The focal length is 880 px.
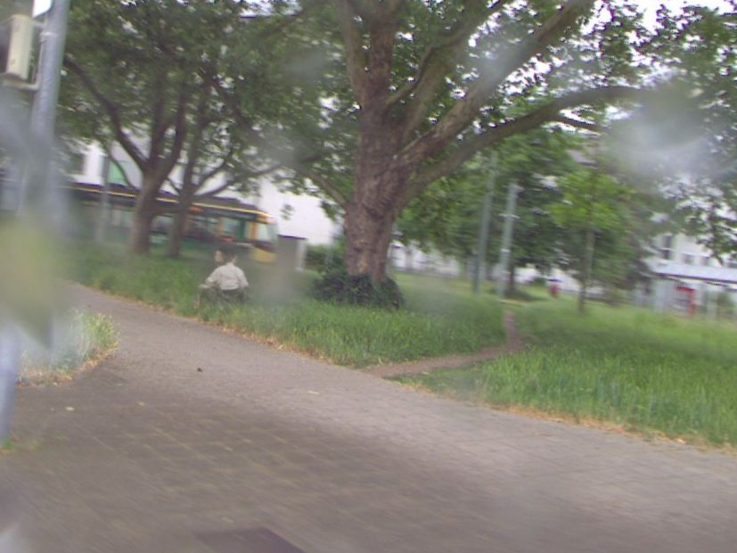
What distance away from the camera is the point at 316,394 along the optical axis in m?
9.09

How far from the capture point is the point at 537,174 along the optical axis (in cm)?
5446

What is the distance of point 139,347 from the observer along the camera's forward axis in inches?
419

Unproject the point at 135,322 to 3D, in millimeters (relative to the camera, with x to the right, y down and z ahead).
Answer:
(-3522, 674, 12942)

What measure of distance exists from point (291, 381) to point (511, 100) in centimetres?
1271

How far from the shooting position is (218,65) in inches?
660

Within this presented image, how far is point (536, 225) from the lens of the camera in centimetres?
5364

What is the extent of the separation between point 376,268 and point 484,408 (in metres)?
7.51

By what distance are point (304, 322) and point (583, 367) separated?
375 cm

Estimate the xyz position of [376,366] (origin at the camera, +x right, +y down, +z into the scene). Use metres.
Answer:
(0.07, 1.14, 11.82)

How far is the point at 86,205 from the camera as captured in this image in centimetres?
4528

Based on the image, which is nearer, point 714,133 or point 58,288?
point 58,288

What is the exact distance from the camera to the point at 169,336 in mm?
11892

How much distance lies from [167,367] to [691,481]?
5109 millimetres

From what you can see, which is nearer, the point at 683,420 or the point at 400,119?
the point at 683,420

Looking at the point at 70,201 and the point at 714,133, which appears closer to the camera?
the point at 714,133

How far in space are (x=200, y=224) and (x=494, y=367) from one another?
33826mm

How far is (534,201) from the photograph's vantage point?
54.5m

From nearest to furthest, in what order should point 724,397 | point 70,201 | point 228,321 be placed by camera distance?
1. point 724,397
2. point 228,321
3. point 70,201

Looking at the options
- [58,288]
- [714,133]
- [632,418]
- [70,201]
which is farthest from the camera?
[70,201]

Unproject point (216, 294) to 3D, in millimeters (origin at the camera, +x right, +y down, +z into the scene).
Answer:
(-2596, 309, 14803)

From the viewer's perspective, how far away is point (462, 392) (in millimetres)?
10230

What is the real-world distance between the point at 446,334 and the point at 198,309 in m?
4.10
